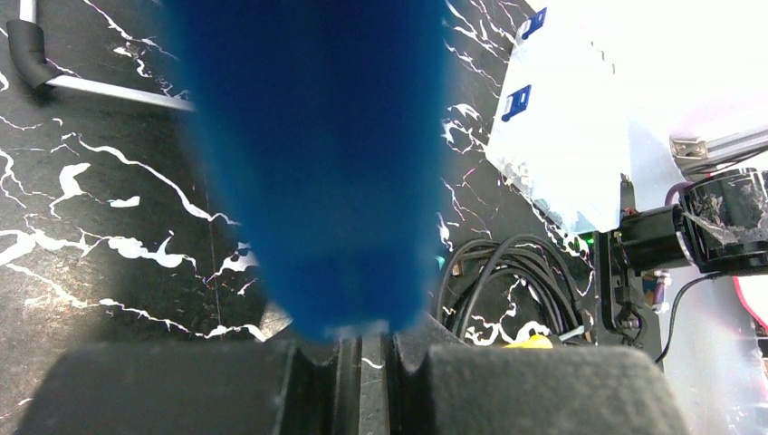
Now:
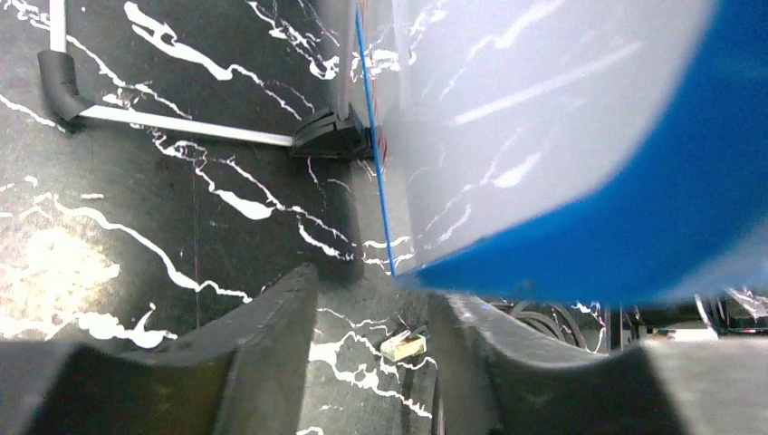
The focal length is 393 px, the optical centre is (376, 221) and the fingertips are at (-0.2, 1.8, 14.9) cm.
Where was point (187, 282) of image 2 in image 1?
[200, 213]
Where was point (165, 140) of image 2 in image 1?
[172, 89]
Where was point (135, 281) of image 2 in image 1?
[154, 210]
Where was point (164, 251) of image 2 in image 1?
[177, 185]
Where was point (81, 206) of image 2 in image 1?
[102, 144]
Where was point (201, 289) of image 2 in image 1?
[213, 219]
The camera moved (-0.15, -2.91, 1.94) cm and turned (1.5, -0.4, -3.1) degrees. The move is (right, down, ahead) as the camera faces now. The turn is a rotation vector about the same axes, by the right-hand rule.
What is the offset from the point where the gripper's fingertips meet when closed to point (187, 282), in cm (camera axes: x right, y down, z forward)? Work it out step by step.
Match in image 1: (200, 213)
Lens distortion: small
Without the rotation = (200, 213) rotated by (-1.5, 0.4, 3.1) degrees = (204, 214)
Parallax in y = 214 - 282 = -68 px
Pixels from centre = 214 - 221 = -7 px
Depth = (focal length * move down - pixels from centre * move ahead) / parallax = (393 * (-2.91) - (-7) * 1.94) / (-68) = (-1143.63 - (-13.58)) / (-68) = -1130.05 / (-68) = 16.6 cm
Right of the camera = (x - centre x) * depth / focal length = (187 - 376) * 16.6 / 393 = -8.0 cm
Down from the camera = (y - centre y) * depth / focal length = (282 - 221) * 16.6 / 393 = 2.6 cm
From the fingertips = (right, down, depth) - fingertips = (-8.0, 2.6, 16.6) - (-0.2, 1.8, 14.9) = (-7.8, 0.8, 1.7) cm
Would closing now pinch that exact spot? no
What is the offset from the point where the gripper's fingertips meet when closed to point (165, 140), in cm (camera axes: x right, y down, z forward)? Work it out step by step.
Match in image 1: (172, 89)
Lens distortion: small
Without the rotation = (172, 89) rotated by (-1.5, 0.4, 3.1) degrees = (184, 90)
Parallax in y = 90 - 140 = -50 px
Pixels from centre = 90 - 221 = -131 px
Depth = (focal length * move down - pixels from centre * move ahead) / parallax = (393 * (-2.91) - (-131) * 1.94) / (-50) = (-1143.63 - (-254.14)) / (-50) = -889.49 / (-50) = 17.8 cm
Right of the camera = (x - centre x) * depth / focal length = (165 - 376) * 17.8 / 393 = -9.6 cm
Down from the camera = (y - centre y) * depth / focal length = (140 - 221) * 17.8 / 393 = -3.7 cm
From the fingertips = (right, down, depth) - fingertips = (-9.6, -3.7, 17.8) - (-0.2, 1.8, 14.9) = (-9.4, -5.5, 2.9) cm
Would closing now pinch that exact spot? no
